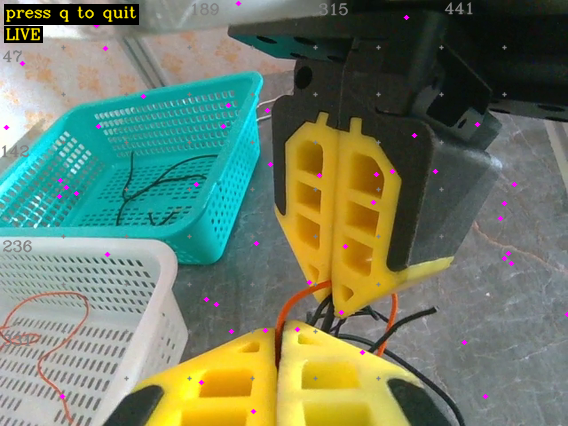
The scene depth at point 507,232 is 31 cm.
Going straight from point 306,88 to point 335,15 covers 2 cm.
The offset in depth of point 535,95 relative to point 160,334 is -18 cm.
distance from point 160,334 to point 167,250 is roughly 6 cm
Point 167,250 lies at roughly 28 cm from the camera.
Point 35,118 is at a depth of 57 cm.
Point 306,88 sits 10 cm from the camera.
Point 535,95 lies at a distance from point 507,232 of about 27 cm.
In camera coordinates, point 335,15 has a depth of 8 cm.
